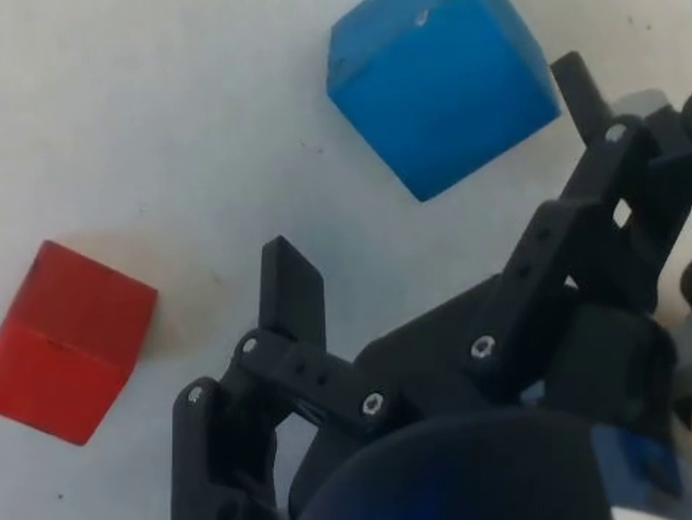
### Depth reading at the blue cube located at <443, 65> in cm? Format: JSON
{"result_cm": 25.0}

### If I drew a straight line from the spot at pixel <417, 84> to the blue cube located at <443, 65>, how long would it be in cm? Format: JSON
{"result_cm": 0.9}

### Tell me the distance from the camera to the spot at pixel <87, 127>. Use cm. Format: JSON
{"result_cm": 32.0}

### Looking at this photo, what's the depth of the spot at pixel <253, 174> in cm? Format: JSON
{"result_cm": 33.0}

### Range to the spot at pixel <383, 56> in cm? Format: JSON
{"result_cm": 25.0}

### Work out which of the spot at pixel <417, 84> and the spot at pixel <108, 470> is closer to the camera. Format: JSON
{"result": "spot at pixel <417, 84>"}

